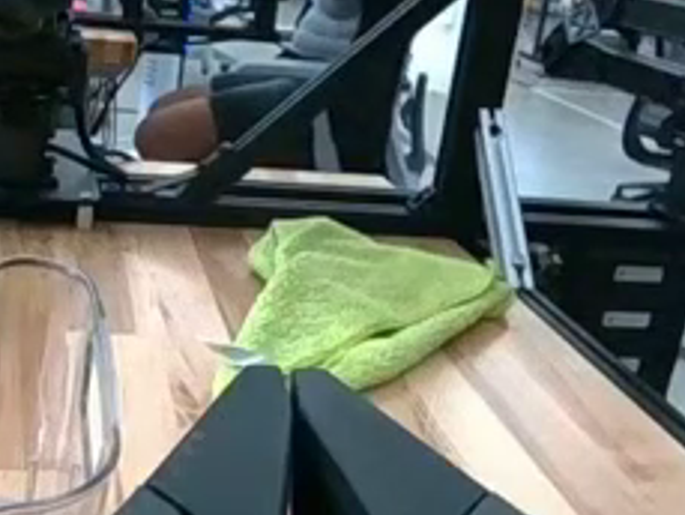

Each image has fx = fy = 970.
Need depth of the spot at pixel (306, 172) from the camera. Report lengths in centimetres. ~89.1 centimeters
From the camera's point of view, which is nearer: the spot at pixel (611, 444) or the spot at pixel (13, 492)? the spot at pixel (13, 492)
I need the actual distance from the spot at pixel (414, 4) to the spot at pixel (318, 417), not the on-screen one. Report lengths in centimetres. ~70.8 centimeters
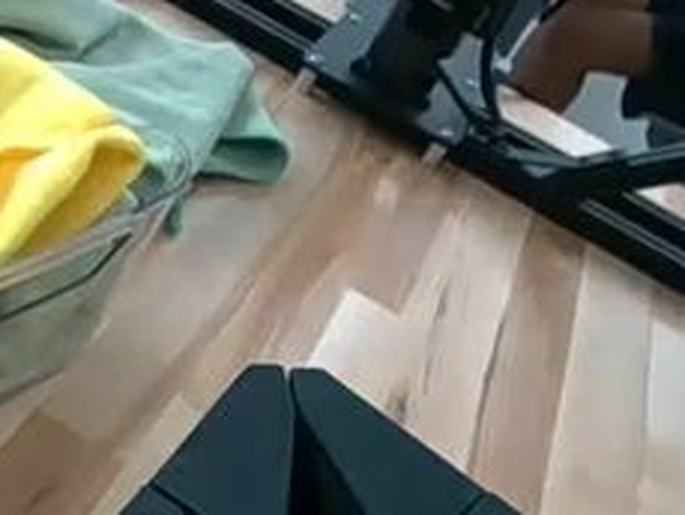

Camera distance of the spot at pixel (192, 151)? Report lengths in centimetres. ~53.2 centimeters
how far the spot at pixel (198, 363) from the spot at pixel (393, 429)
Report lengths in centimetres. ~38.2 centimeters
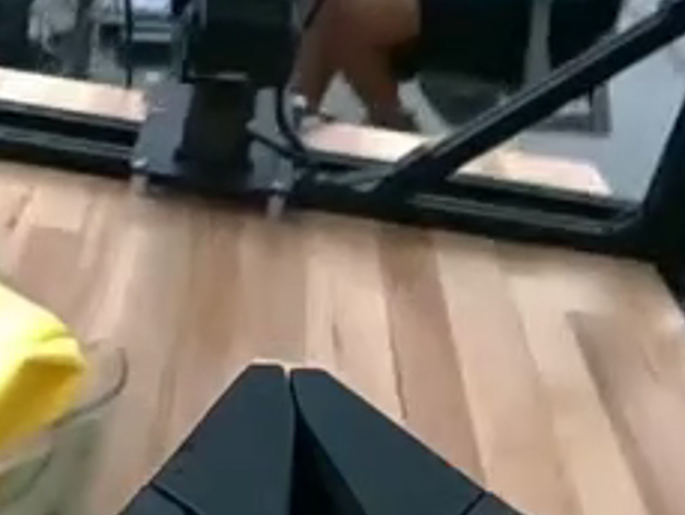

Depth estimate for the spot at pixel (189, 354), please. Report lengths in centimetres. ~59.7 centimeters
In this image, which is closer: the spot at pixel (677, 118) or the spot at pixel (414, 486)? the spot at pixel (414, 486)
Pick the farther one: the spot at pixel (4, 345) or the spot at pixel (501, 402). the spot at pixel (501, 402)
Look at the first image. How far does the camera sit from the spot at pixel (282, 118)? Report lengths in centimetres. ~76.6 centimeters
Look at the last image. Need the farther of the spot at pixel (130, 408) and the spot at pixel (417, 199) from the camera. the spot at pixel (417, 199)
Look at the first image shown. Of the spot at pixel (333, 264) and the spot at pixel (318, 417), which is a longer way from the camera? the spot at pixel (333, 264)
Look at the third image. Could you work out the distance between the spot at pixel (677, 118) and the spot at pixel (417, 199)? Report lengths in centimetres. ~20.6 centimeters
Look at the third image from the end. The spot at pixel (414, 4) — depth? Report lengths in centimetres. ~76.3 centimeters
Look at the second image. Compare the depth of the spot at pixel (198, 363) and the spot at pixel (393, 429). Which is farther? the spot at pixel (198, 363)
